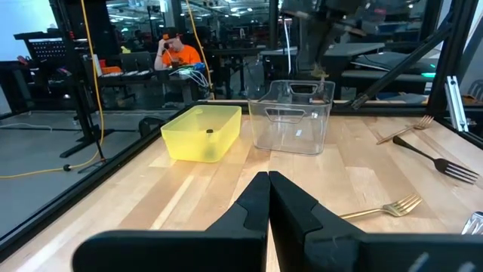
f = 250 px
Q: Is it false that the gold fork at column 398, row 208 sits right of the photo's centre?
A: no
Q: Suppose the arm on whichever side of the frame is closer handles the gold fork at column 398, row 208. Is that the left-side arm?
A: no
